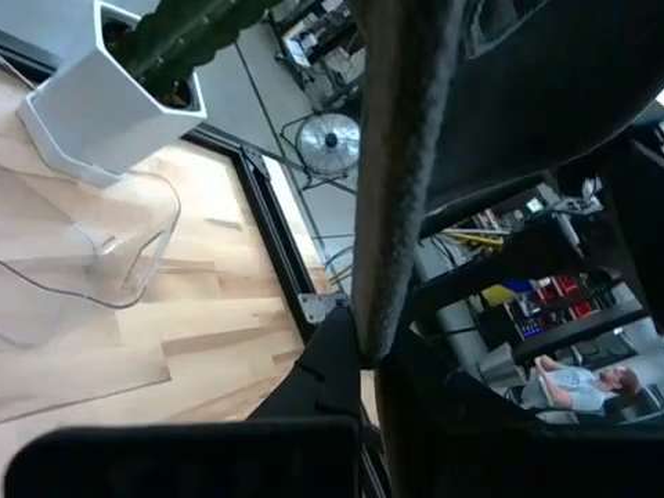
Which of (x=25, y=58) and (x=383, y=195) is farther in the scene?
(x=25, y=58)

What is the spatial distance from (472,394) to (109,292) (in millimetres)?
458

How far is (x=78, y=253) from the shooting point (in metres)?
0.44

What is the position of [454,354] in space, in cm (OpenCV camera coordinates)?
(25.6, 22.2, 93.6)

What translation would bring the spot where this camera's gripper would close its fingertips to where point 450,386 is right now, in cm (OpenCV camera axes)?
(0.9, 0.1, -4.1)

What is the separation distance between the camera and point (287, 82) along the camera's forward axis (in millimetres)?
4153

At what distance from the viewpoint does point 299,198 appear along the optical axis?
312.0 cm

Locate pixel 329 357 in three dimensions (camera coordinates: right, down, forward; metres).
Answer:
(0.000, 0.019, 0.078)

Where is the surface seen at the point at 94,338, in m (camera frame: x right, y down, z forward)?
(-0.221, 0.083, 0.412)

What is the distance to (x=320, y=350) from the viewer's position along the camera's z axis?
8.2 cm

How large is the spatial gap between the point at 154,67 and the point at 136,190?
179 millimetres

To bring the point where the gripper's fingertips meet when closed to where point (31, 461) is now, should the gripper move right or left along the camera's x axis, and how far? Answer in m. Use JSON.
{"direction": "left", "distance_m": 0.034}

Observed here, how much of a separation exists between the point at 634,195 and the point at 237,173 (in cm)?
70.3

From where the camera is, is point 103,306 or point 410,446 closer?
point 410,446

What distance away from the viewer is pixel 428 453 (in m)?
0.06

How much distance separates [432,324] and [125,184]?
0.68 meters

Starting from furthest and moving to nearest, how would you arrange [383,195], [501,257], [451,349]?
[451,349]
[501,257]
[383,195]

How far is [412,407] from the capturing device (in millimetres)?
69

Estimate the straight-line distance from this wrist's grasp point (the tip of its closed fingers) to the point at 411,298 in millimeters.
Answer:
545

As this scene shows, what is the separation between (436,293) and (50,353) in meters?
0.46

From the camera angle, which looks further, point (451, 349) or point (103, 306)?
point (451, 349)

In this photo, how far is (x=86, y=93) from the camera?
1.376ft

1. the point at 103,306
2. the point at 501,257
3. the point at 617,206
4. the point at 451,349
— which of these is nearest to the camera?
the point at 617,206

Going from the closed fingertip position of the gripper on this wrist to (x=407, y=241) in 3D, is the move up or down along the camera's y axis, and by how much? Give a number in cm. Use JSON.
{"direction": "up", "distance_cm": 2.1}

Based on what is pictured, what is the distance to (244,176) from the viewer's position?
79.7cm

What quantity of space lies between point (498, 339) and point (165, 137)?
92.3cm

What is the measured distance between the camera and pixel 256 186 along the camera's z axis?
31.68 inches
